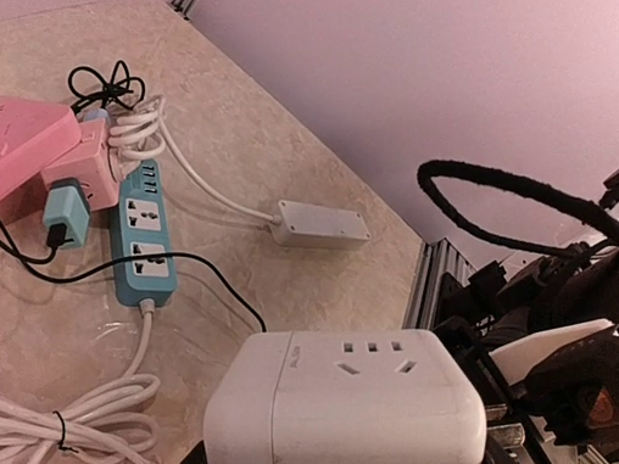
Prompt: Please report the distance between the lens and pixel x=347, y=294.
Response: Roughly 56.0cm.

Prompt: What's the camera's distance to pixel x=115, y=180?
Response: It's about 35.8cm away.

Prompt: Taking depth into account, what's the distance between pixel x=68, y=352 and pixel x=115, y=180?
Response: 15.3cm

Prompt: between pixel x=113, y=249 and pixel x=3, y=162 which is further from camera
Response: Pixel x=113, y=249.

Prompt: How far back from the lens is pixel x=68, y=352?
Response: I'd say 29.6cm.

Prompt: Which is closer to the camera if you compare pixel x=506, y=381 and pixel x=293, y=163?
Response: It's pixel x=506, y=381.

Prompt: What's the as-the-crow-flies distance from pixel x=293, y=163 to pixel x=113, y=249?
Response: Close to 35.5cm.

Prompt: From pixel x=347, y=294, how far is pixel x=3, y=162?
Response: About 42.9cm apart.

